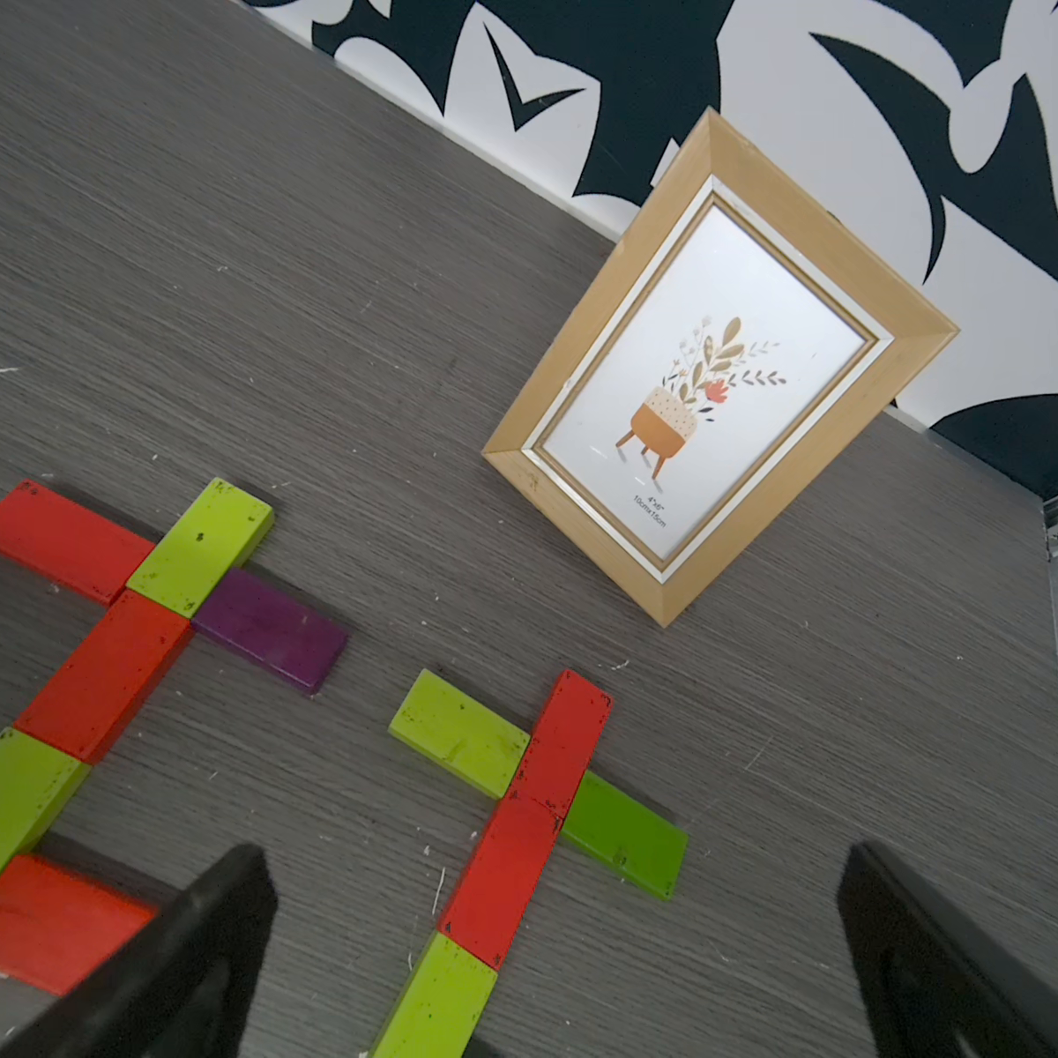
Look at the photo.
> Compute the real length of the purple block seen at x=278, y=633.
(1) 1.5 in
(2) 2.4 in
(2) 2.4 in
